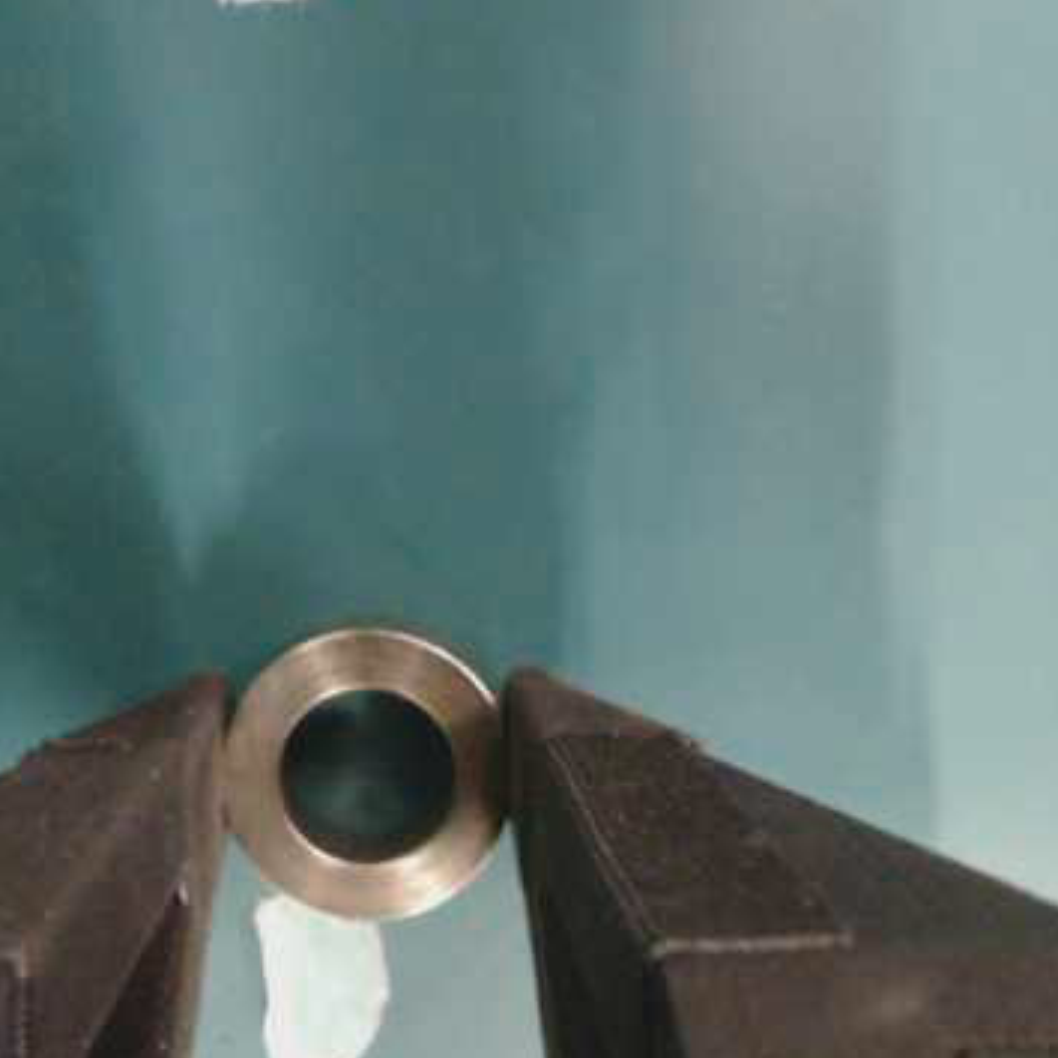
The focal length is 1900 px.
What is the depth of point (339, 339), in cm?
16.2
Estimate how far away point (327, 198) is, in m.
0.160
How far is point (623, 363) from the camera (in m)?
0.162
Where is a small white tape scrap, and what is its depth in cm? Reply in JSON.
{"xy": [327, 984], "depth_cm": 17.0}
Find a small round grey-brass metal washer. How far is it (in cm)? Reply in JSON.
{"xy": [354, 659], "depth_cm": 17.0}
